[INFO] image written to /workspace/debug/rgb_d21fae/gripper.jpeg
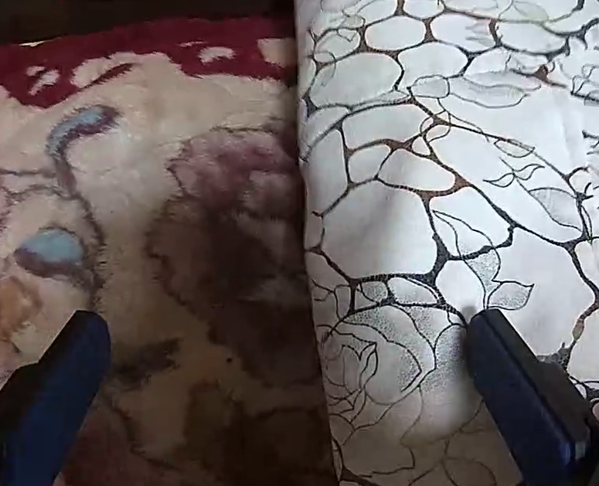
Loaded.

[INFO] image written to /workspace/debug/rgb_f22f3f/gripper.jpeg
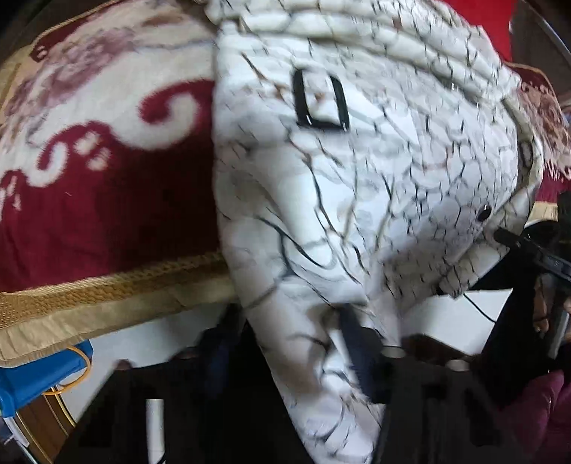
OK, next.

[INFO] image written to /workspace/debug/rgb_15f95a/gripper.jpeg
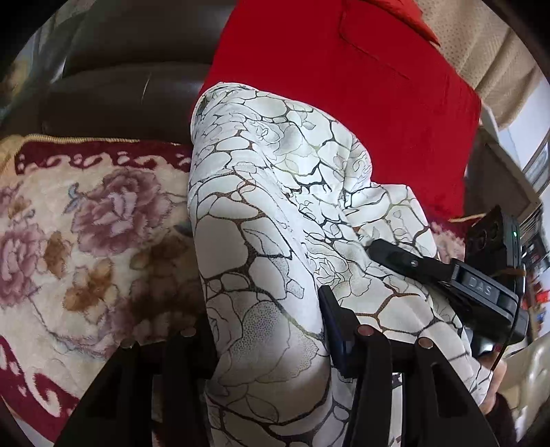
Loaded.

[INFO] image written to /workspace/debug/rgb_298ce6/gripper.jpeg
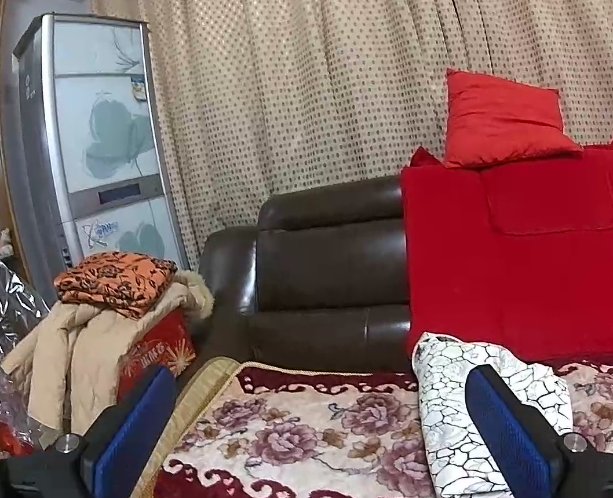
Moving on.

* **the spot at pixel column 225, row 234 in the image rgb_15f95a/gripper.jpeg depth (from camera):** 10.0 cm.
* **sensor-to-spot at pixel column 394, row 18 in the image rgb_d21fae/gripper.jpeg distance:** 18.6 cm.
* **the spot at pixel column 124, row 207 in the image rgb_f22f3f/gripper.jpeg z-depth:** 10.1 cm.
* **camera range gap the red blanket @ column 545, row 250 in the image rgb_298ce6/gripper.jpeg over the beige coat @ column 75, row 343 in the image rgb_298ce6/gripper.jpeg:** 16.4 cm.
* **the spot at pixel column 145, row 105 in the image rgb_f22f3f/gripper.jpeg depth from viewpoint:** 8.8 cm.
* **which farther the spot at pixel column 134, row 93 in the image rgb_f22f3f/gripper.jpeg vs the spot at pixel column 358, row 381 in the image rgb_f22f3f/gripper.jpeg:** The spot at pixel column 134, row 93 in the image rgb_f22f3f/gripper.jpeg.
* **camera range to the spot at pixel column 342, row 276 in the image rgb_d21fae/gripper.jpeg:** 14.8 cm.
